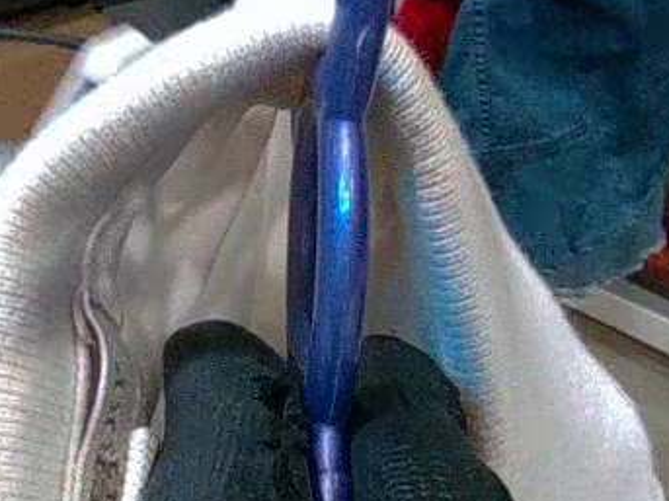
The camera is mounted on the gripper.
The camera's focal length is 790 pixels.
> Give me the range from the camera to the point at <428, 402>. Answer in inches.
3.1 inches.
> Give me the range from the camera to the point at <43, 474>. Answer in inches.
3.0 inches.
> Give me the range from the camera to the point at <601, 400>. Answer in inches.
5.0 inches.
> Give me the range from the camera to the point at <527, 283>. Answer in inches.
4.3 inches.
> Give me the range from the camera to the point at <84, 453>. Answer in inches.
3.2 inches.
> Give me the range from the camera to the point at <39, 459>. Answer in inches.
3.0 inches.
